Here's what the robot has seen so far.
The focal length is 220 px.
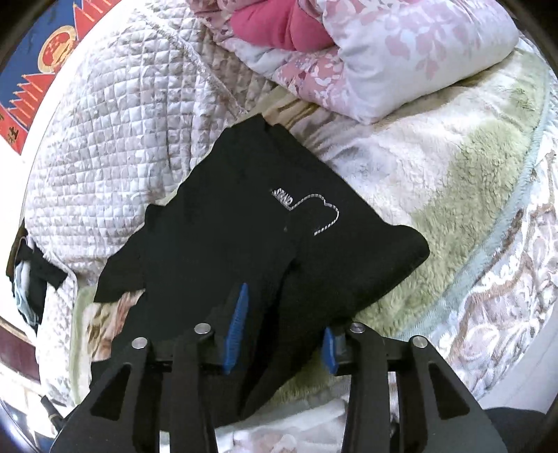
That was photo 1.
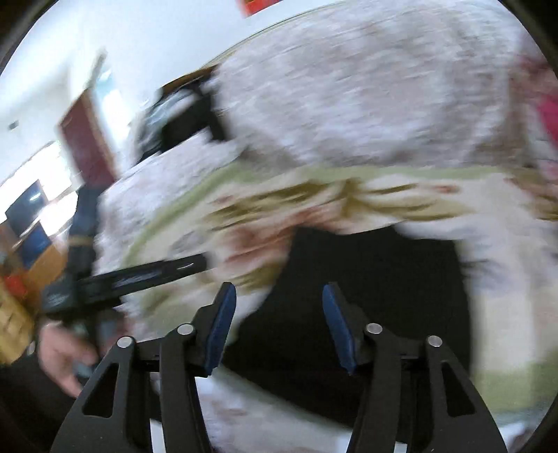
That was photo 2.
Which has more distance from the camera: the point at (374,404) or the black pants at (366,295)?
black pants at (366,295)
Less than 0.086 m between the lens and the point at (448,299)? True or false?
False.
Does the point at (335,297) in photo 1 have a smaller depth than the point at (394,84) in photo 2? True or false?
True.
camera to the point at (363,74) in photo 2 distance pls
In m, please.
0.386
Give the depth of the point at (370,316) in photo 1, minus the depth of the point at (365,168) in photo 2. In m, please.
-0.313
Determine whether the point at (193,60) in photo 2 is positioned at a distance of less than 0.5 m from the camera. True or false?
False.
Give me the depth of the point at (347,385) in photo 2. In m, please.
0.124
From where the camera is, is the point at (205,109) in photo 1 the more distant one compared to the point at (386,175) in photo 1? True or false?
True.
